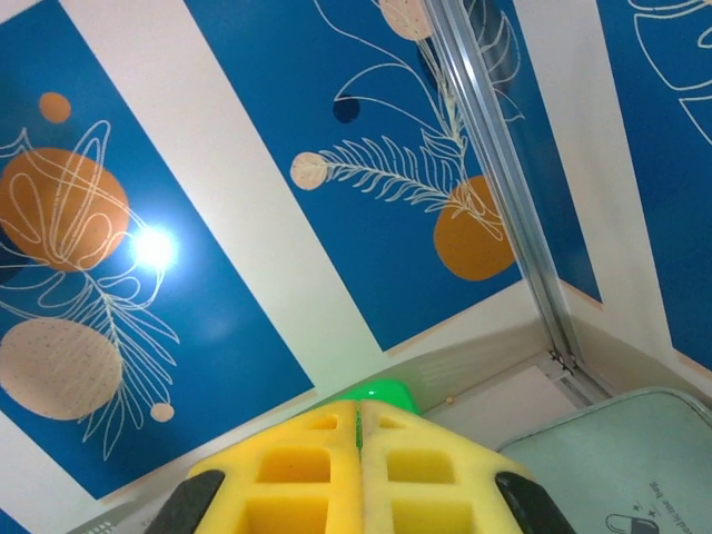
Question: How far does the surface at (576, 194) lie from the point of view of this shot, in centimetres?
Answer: 49.5cm

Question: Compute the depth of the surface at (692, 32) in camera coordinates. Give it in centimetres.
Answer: 27.4cm

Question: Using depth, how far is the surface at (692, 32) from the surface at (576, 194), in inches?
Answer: 9.2in

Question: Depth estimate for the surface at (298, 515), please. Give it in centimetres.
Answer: 6.1cm

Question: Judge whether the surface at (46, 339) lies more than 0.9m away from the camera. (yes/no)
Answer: no

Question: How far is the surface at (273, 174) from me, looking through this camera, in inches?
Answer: 23.1in

